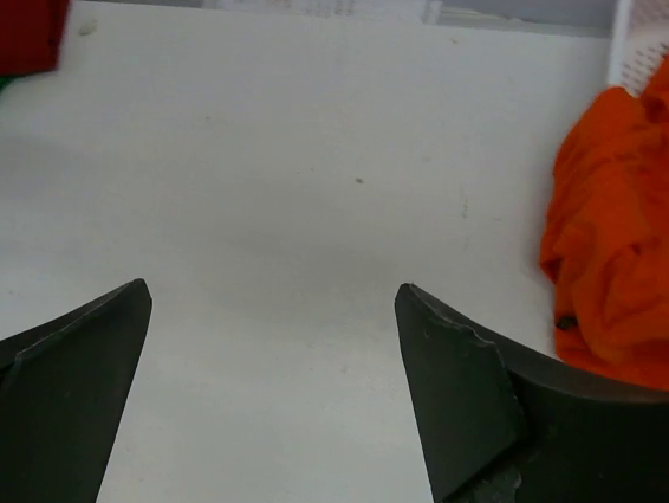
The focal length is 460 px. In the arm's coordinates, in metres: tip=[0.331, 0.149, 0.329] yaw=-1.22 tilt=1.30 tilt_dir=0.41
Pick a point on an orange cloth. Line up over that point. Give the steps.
Orange cloth: at (604, 246)
Going straight down, the gripper lands at: (356, 389)
Error right in the picture ≈ 0.195 m
Error up in the picture ≈ 0.087 m
Picture right, in the arm's axes = (cos(yaw), sin(yaw)) = (cos(-1.22), sin(-1.22)) = (0.344, -0.939)
Picture up, in the arm's axes = (-sin(yaw), cos(yaw)) = (0.939, 0.344)
Move = error right × picture right + error up × picture up = 0.195 × (0.344, -0.939) + 0.087 × (0.939, 0.344) = (0.149, -0.153) m
New position = tip + move = (0.331, 0.149) + (0.149, -0.153) = (0.480, -0.004) m
Distance to move = √(0.149² + (-0.153)²) = 0.214 m
Already lined up (within 0.02 m)? 0.214 ≥ 0.02, so no
